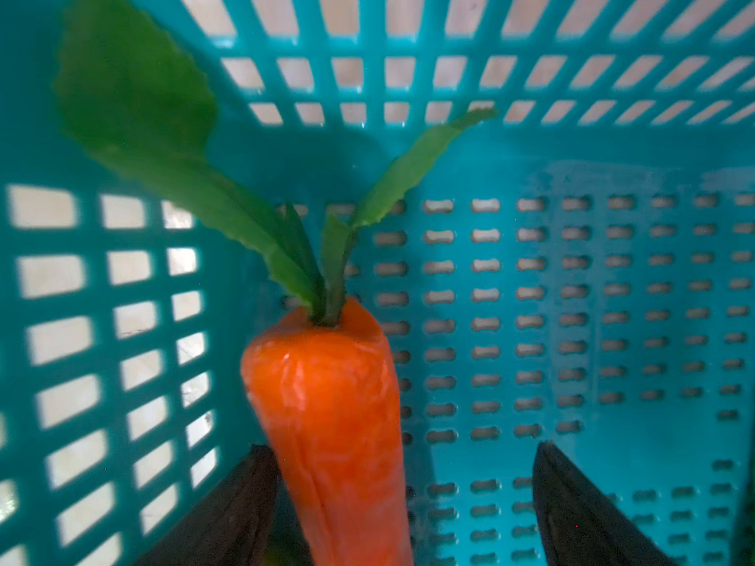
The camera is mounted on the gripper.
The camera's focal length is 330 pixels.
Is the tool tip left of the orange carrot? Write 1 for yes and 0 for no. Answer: 0
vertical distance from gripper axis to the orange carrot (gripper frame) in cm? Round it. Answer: Up: 3 centimeters.
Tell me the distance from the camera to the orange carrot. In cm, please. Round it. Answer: 7 centimeters.
